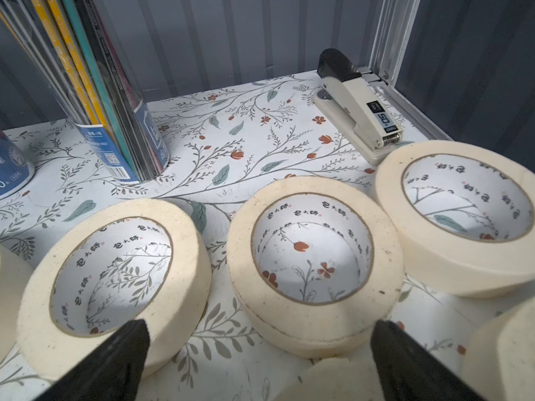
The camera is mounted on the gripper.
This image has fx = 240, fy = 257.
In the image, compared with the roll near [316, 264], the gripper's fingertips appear lower.
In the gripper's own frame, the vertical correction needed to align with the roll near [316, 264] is 0.042m down.
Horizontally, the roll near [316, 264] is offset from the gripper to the right.
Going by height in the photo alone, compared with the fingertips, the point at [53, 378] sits lower.
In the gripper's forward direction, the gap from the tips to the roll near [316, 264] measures 0.087m.
